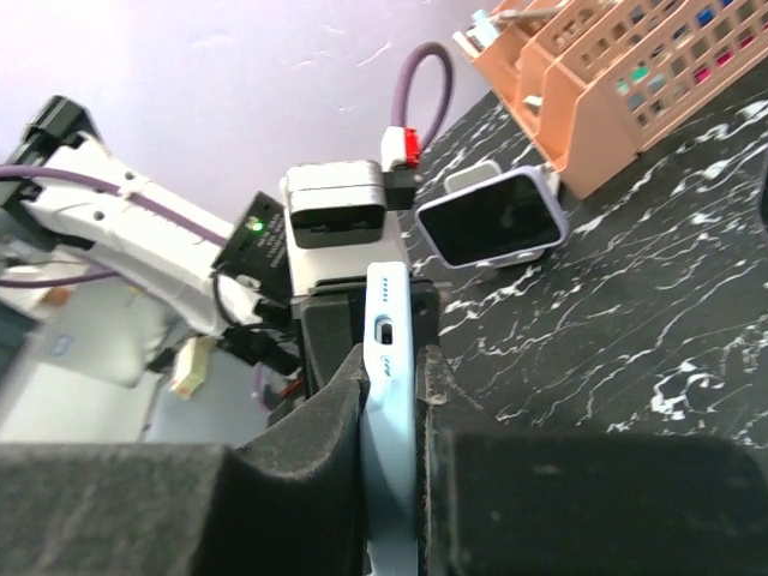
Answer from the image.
Judging by the image, how wide do you think the purple phone seen at x=495, y=222 is? Reply in plain English. -> It's about 8.4 cm across.
distance from camera to the purple phone seen at x=495, y=222? Reply in plain English. -> It's roughly 48.2 cm from the lens.
